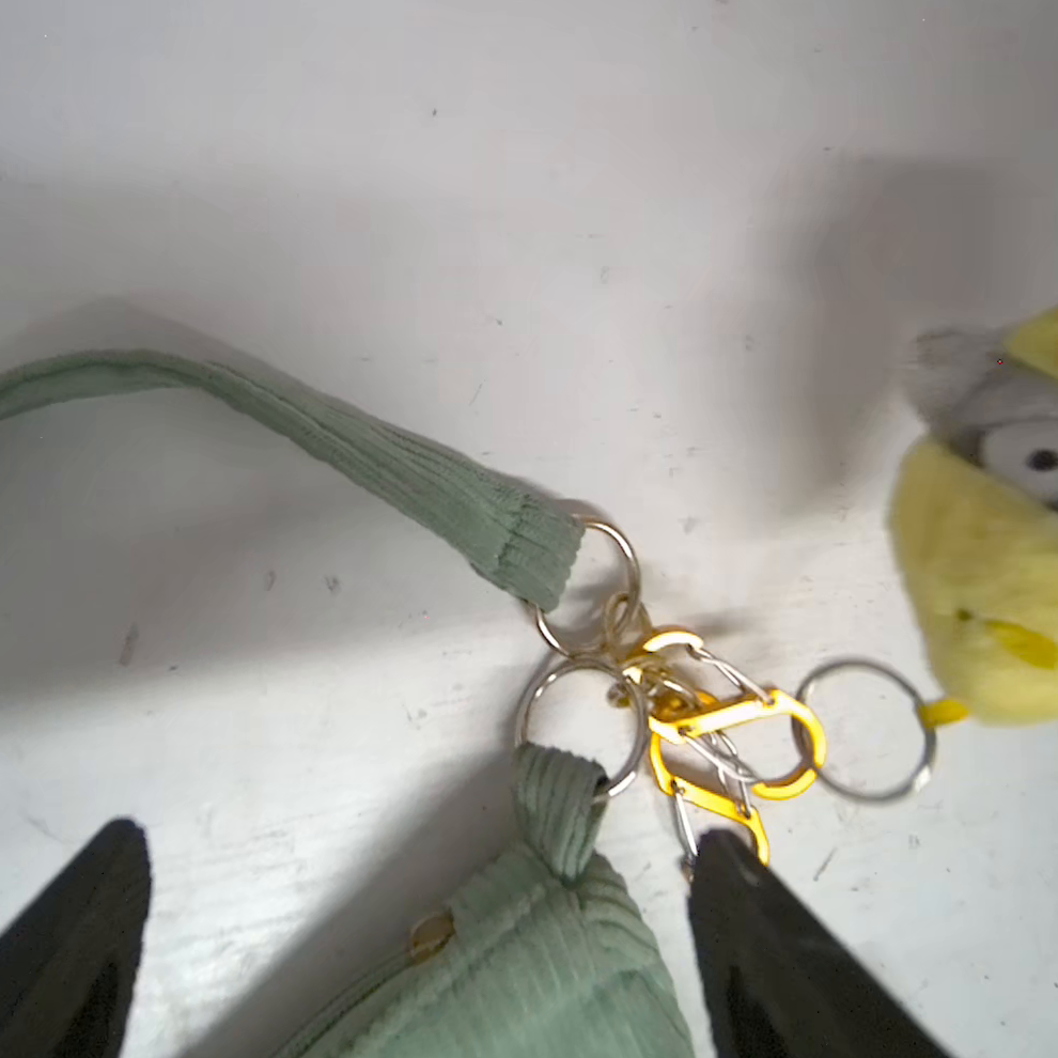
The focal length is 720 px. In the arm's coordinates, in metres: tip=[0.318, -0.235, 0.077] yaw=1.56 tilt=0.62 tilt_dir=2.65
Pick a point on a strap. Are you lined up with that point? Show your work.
Strap: pixel (506, 527)
Where the gripper would land if it went straight down: (330, 717)
Error right in the picture ≈ 0.040 m
Error up in the picture ≈ 0.039 m
Picture right, in the arm's axes = (cos(yaw), sin(yaw)) = (cos(1.56), sin(1.56)) = (0.011, 1.000)
Picture up, in the arm's axes = (-sin(yaw), cos(yaw)) = (-1.000, 0.011)
Move = error right × picture right + error up × picture up = 0.040 × (0.011, 1.000) + 0.039 × (-1.000, 0.011) = (-0.039, 0.040) m
New position = tip + move = (0.318, -0.235) + (-0.039, 0.040) = (0.279, -0.195) m
Length of the move = √((-0.039)² + 0.040²) = 0.056 m
Lined up (within 0.02 m)? 0.056 ≥ 0.02, so no
